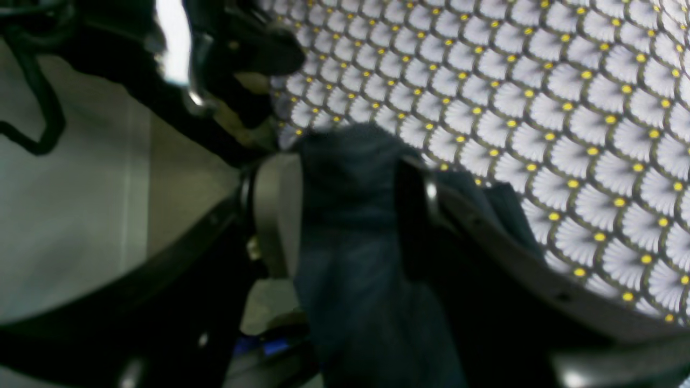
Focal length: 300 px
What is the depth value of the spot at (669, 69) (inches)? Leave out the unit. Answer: 7.7
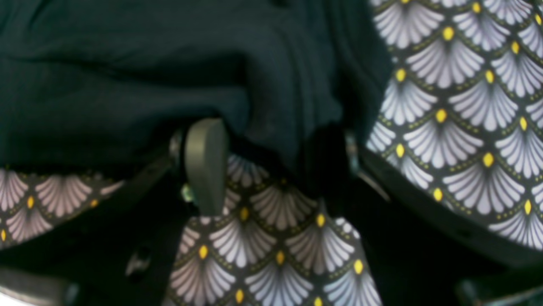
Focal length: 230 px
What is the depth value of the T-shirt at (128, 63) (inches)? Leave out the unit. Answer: 4.1
